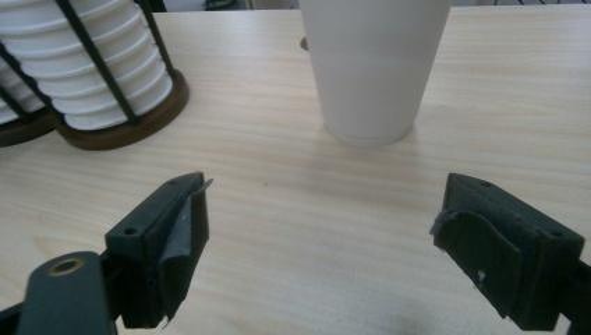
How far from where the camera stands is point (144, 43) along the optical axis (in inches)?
8.43

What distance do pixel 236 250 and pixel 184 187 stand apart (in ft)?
0.25

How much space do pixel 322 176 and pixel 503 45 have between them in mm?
195

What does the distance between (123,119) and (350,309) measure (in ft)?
0.65

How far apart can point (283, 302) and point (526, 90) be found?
0.672 ft

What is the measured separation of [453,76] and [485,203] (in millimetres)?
179

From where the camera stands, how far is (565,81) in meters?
0.20

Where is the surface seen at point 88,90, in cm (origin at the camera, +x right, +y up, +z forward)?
(-13.6, 5.1, 19.8)

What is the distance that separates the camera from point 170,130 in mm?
228

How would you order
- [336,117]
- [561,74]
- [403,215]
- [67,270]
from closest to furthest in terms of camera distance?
1. [67,270]
2. [403,215]
3. [336,117]
4. [561,74]

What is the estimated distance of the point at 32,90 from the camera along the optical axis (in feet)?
0.71

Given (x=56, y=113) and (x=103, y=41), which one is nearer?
(x=103, y=41)

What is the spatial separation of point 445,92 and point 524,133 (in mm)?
56

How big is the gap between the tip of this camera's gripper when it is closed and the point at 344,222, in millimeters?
48

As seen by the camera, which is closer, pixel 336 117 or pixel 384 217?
pixel 384 217

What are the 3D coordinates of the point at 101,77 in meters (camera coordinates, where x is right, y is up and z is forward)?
(-0.127, 0.059, 0.197)

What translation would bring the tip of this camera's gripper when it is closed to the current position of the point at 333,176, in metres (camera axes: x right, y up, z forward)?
(0.013, 0.001, 0.061)

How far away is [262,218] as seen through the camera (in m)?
0.16

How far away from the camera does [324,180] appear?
0.567 ft

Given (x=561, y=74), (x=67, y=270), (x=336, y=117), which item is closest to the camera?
(x=67, y=270)

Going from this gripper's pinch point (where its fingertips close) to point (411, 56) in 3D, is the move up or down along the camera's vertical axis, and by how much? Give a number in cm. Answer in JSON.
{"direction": "up", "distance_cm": 5.9}

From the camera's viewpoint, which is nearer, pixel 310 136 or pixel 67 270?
pixel 67 270

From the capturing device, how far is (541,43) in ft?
0.77

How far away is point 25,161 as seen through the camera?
0.23m

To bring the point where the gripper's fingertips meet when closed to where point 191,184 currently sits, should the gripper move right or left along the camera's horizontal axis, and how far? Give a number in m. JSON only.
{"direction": "left", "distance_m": 0.039}

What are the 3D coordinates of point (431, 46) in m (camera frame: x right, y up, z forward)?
(0.067, 0.059, 0.147)

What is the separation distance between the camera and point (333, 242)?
0.478 feet
